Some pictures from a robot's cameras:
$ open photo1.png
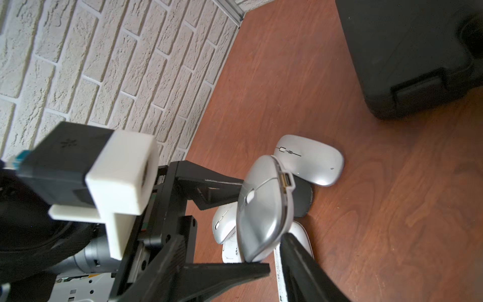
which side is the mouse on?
right

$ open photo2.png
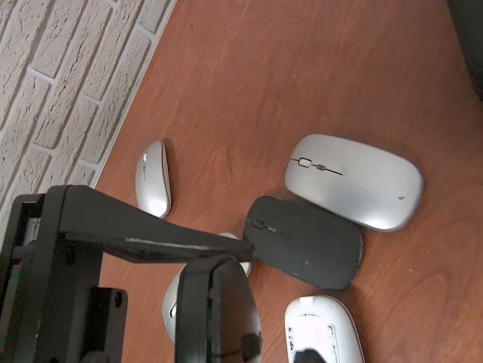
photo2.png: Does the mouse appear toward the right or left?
right

